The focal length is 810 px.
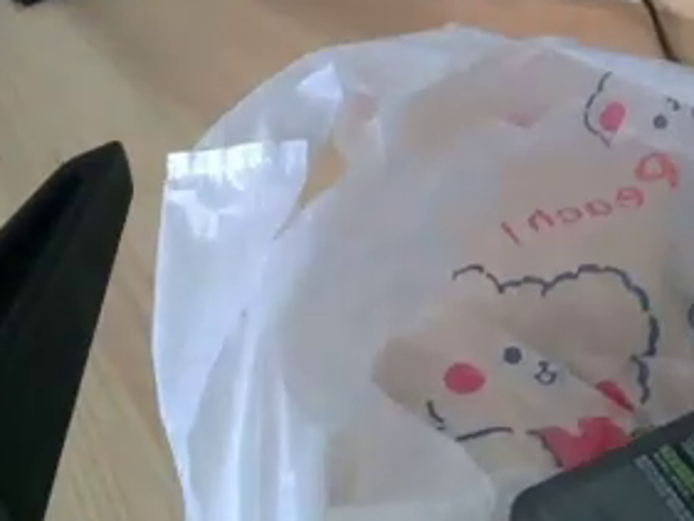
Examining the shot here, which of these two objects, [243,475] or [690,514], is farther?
[690,514]

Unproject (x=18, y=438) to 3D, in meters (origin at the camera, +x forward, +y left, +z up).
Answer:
(0.087, 0.034, -0.018)

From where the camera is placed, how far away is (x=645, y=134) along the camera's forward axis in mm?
277

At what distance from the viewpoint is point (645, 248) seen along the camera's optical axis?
316 mm

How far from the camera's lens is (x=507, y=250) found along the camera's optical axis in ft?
1.062

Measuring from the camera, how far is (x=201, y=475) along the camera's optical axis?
0.590 ft

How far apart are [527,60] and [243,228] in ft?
0.361

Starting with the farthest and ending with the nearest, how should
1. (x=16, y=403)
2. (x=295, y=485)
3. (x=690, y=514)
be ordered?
1. (x=690, y=514)
2. (x=295, y=485)
3. (x=16, y=403)

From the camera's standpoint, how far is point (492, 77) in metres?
0.253

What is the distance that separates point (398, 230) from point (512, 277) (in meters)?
0.100

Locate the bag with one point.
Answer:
(332,374)

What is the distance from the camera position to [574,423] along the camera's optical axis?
0.299 meters

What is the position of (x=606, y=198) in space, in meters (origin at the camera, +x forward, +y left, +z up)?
(0.303, -0.098, 0.023)

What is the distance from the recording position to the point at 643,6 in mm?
516

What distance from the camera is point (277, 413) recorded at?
0.169 m

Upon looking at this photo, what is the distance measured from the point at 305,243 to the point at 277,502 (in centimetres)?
6.0

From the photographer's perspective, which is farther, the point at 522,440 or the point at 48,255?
the point at 522,440

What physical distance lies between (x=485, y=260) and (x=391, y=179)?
103 millimetres
